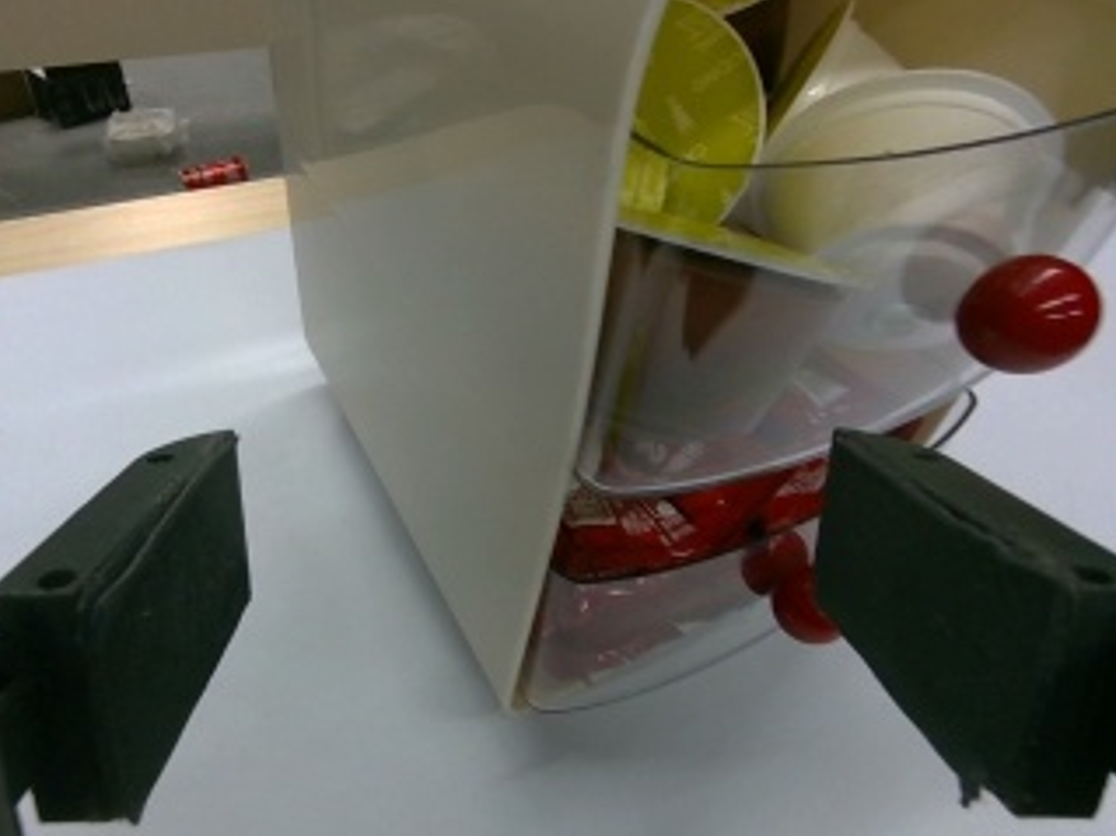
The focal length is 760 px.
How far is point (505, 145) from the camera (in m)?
0.105
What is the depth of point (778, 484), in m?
0.171
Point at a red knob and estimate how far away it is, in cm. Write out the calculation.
Pixel: (1030, 302)
Edges: (987, 271), (1071, 356)
Span in the image = √((1071 - 987)² + (356 - 271)²) = 120 px
Actual span ≈ 1.6 cm
Distance = focal length × actual span / span in the image = 760 × 1.6 / 120 = 10.1 cm
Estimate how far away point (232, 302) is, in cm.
32.8
